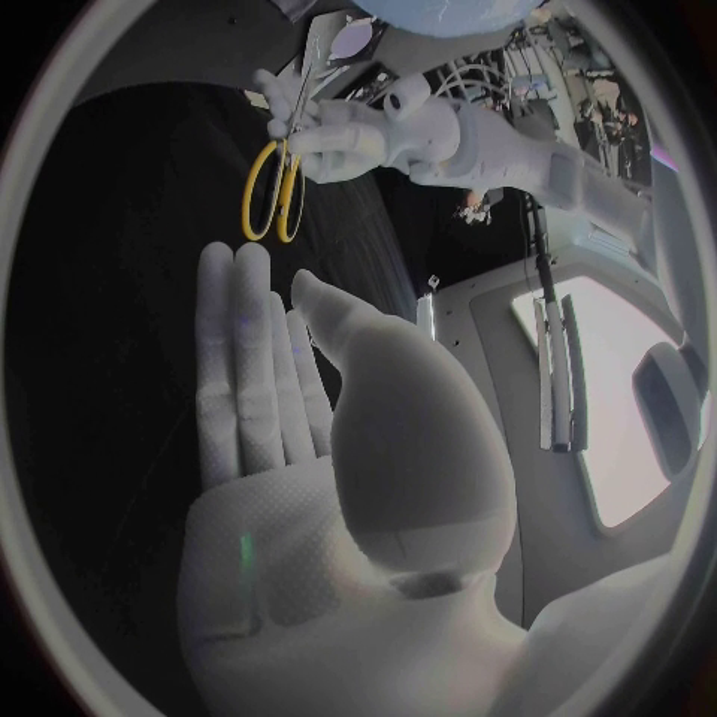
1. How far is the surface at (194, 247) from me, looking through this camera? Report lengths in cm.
38.3 cm
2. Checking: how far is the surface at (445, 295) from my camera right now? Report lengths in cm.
276.8 cm
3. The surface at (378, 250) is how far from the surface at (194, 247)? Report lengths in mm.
1595 mm
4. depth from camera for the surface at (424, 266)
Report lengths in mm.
2822 mm
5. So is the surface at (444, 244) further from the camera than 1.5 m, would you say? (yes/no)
yes
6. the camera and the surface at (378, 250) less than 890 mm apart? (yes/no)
no
